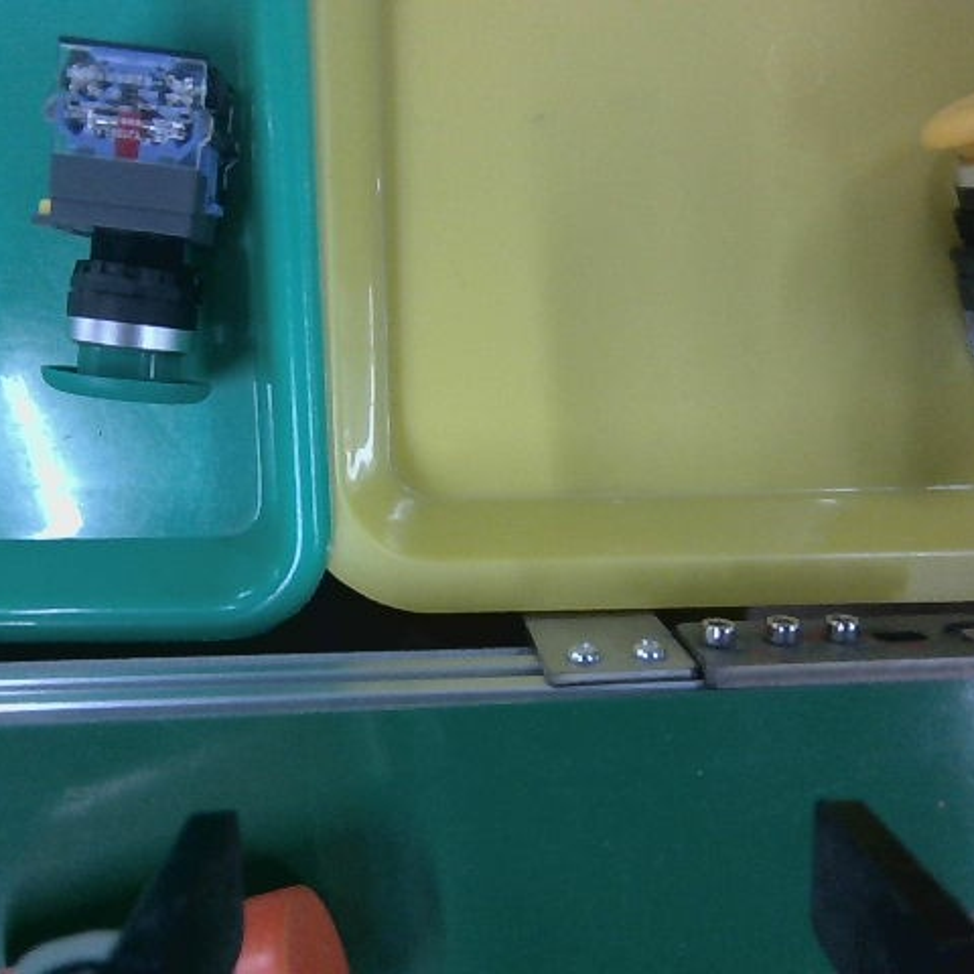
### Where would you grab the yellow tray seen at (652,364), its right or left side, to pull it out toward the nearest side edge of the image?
right

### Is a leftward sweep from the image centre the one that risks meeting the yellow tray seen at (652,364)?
no

